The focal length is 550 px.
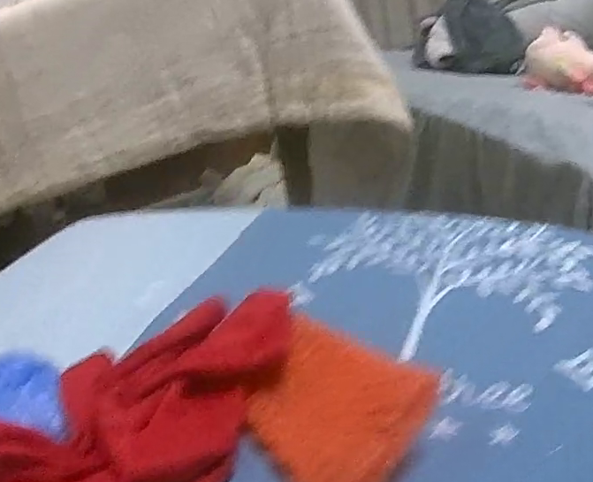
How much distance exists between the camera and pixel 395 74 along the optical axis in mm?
1637

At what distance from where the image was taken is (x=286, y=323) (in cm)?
28.4

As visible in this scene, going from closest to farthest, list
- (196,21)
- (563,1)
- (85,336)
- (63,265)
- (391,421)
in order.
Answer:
(391,421), (85,336), (63,265), (196,21), (563,1)

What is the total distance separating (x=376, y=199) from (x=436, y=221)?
337 millimetres

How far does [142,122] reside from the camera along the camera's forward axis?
680 millimetres

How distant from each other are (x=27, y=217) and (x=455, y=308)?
2.168m

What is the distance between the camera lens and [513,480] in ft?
0.618

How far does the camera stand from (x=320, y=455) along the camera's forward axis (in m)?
0.201

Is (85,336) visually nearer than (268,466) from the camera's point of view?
No

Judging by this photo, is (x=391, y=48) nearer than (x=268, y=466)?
No

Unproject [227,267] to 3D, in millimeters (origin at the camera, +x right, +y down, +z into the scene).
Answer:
(-52, 19, 408)

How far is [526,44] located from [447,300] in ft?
4.888

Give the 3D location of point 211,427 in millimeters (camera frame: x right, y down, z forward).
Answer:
(-37, 80, 223)

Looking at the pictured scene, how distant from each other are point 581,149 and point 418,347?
65.8cm

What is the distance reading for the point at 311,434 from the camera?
0.214m

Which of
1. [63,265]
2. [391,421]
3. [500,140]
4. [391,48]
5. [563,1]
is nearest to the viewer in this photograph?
[391,421]

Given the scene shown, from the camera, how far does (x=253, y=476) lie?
8.51 inches

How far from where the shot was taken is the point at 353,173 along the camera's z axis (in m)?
0.745

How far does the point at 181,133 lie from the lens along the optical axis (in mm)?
700

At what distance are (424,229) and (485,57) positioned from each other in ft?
4.431

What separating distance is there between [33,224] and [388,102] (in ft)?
6.219

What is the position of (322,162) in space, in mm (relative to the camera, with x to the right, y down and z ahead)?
(35, -112, 763)

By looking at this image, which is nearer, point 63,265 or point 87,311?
point 87,311
